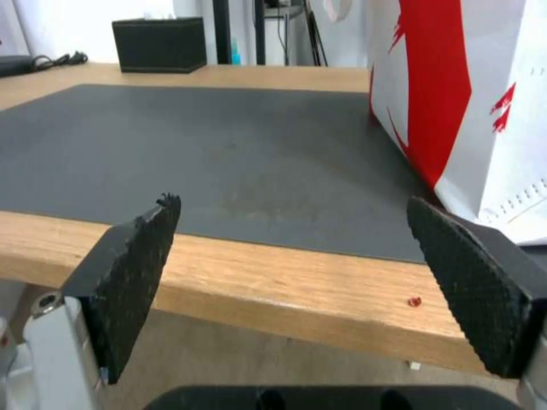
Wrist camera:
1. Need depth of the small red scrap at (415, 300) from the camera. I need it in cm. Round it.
Approx. 20 cm
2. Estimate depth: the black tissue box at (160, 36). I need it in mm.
Approx. 700 mm
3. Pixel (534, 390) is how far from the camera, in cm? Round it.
Approx. 7 cm
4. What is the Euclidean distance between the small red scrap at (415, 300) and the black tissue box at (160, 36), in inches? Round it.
Approx. 29 in
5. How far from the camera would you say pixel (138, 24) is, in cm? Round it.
Approx. 70 cm
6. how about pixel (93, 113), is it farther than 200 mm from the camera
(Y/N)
Y
